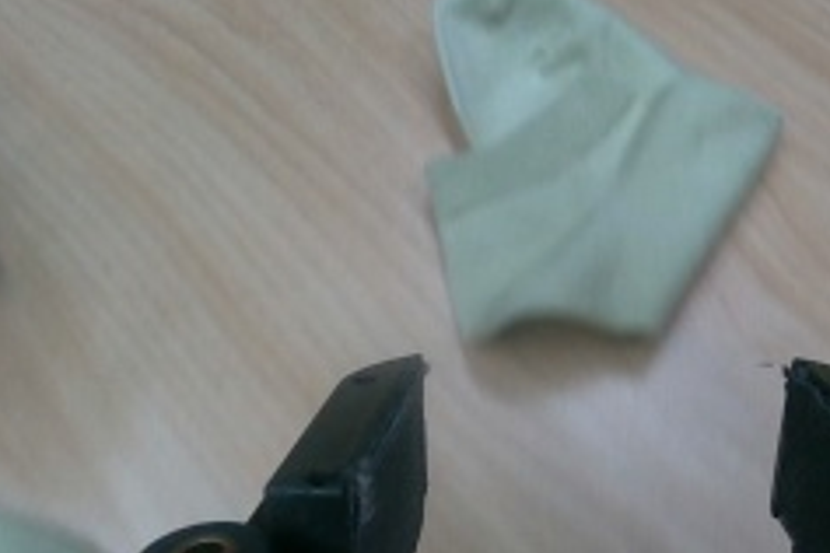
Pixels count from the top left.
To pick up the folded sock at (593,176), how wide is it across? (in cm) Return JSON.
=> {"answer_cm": 9.4}
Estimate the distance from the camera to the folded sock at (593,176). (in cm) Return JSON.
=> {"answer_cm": 22.2}
